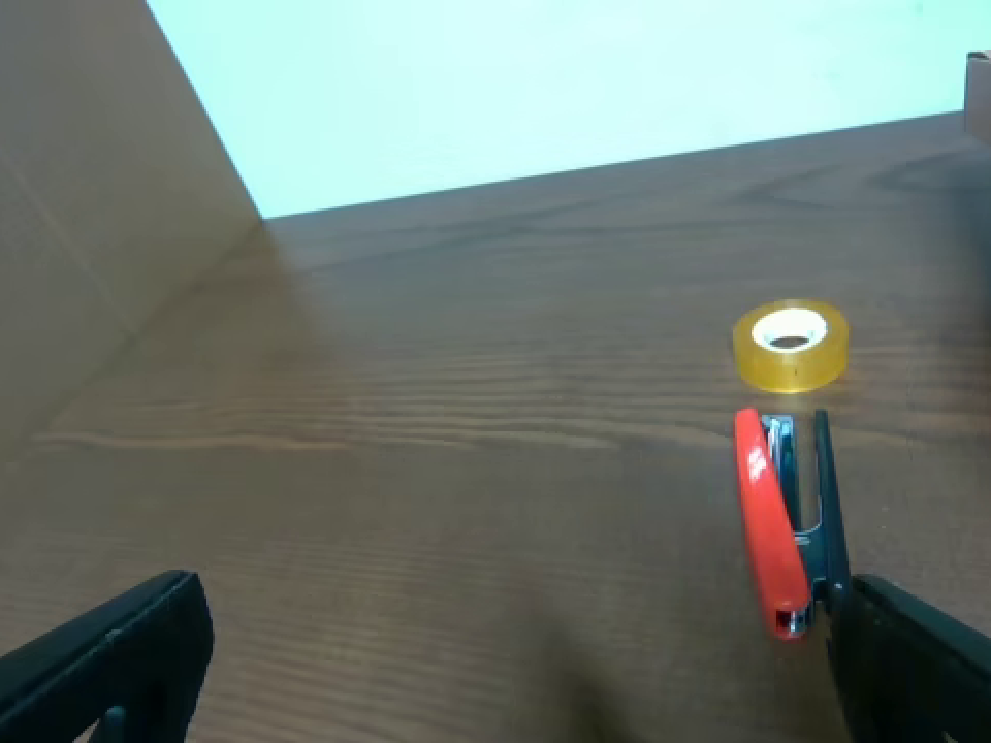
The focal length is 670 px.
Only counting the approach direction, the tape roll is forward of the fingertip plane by 0.245 m.
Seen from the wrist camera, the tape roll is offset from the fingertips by 0.142 m to the right.
